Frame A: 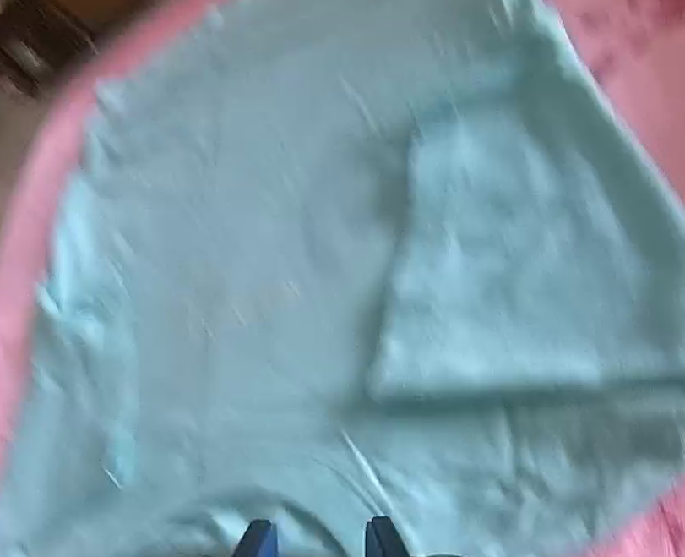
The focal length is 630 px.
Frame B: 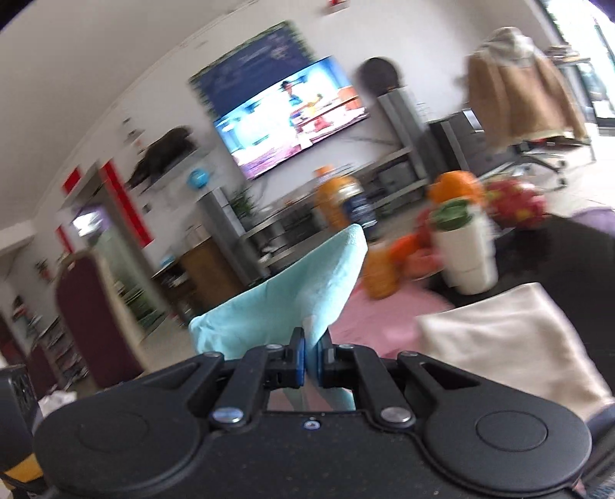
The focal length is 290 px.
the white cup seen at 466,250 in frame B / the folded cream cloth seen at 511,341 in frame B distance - 16 cm
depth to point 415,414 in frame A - 21 cm
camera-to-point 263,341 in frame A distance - 27 cm
